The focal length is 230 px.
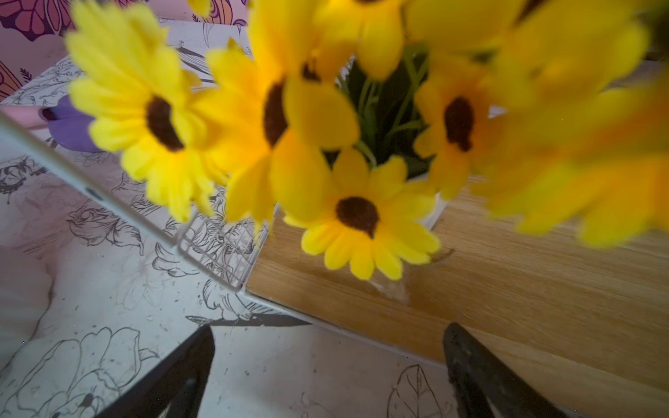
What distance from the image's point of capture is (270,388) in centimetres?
14.2

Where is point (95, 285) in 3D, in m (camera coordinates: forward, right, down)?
(0.178, -0.177, 0.058)

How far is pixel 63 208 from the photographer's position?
0.217 meters

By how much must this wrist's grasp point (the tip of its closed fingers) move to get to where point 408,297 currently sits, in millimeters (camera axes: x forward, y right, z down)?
(57, 51, 6)

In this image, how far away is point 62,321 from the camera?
167 mm

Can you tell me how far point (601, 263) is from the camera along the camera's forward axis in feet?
0.516

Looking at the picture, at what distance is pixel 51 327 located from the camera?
16.5 cm

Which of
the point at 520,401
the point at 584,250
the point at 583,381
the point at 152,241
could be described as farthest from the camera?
the point at 152,241

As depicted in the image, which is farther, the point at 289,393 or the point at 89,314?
the point at 89,314

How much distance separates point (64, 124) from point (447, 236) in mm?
386

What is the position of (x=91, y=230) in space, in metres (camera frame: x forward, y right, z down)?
(0.203, -0.206, 0.021)

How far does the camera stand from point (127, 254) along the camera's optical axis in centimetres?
19.0

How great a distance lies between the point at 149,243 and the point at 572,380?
0.973 feet

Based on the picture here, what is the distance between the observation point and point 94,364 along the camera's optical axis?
15.2 cm

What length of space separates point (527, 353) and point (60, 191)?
397 mm

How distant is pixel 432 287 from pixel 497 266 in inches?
1.89

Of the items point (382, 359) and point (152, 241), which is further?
point (152, 241)

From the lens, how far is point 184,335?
0.158 m

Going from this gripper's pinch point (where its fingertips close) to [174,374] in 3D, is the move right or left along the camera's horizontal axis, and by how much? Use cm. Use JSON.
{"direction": "left", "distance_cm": 4.8}

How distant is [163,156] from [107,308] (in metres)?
0.181

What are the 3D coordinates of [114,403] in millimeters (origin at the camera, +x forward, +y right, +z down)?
(60, -55, 48)

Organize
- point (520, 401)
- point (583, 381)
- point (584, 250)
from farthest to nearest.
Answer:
point (584, 250), point (583, 381), point (520, 401)

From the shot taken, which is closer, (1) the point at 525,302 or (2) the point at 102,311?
(1) the point at 525,302

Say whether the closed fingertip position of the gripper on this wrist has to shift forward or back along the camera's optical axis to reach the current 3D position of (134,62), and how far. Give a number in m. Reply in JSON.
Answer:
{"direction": "back", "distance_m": 0.045}

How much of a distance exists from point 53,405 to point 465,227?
0.289 m

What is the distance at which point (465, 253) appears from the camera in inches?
6.50

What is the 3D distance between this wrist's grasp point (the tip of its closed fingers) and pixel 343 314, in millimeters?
58
